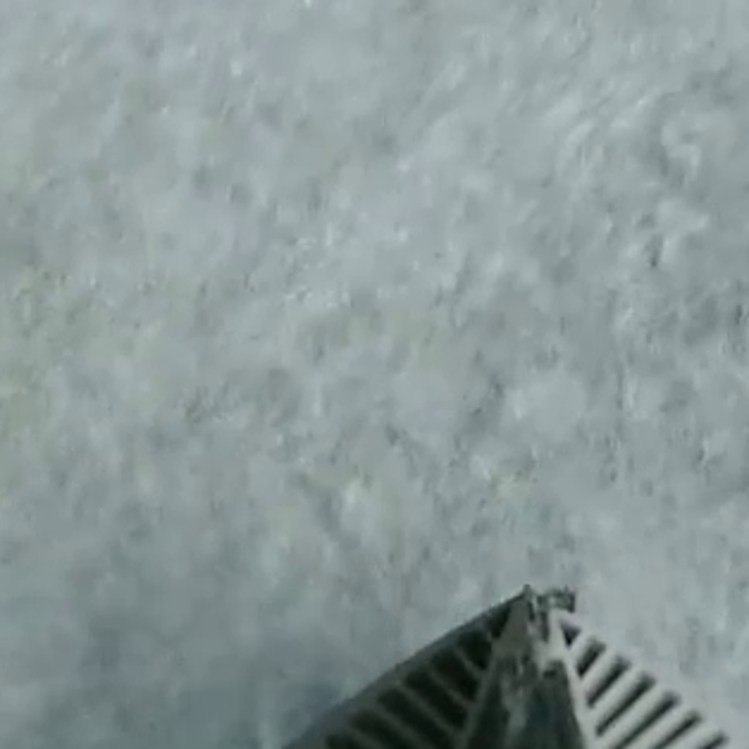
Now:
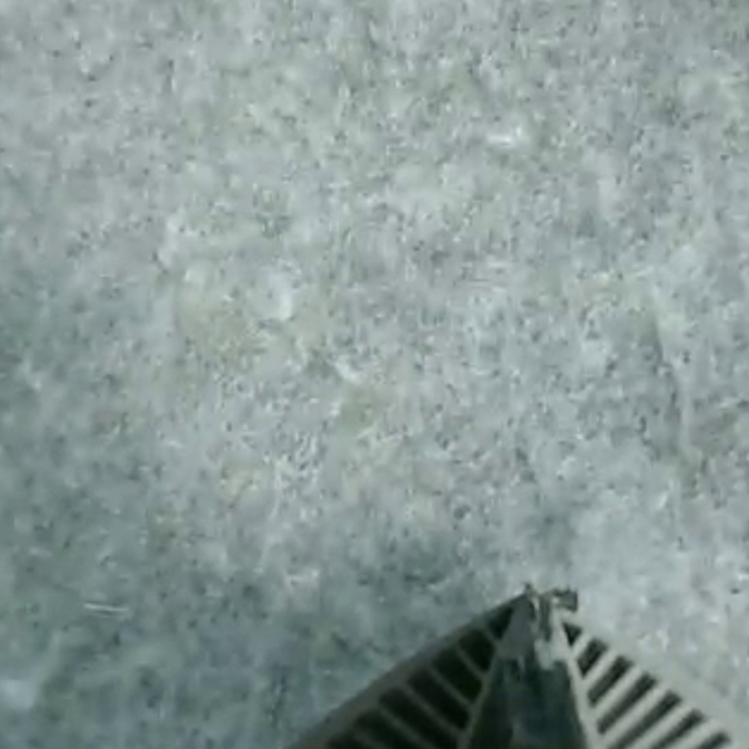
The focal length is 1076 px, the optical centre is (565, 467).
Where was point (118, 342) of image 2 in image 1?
out of view
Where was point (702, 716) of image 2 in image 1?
on the gripper
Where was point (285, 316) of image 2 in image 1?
out of view
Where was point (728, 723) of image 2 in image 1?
on the gripper
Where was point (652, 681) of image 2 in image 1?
on the gripper
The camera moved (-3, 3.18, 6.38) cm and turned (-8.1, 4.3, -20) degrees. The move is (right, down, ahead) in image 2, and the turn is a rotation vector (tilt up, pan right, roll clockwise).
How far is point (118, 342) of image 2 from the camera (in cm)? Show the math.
Match in image 1: out of view, so can't triangulate
Depth ≈ 16.1 cm
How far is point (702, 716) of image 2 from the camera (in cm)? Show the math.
Match in image 1: it moves with the camera, so can't triangulate
Depth ≈ 10.4 cm
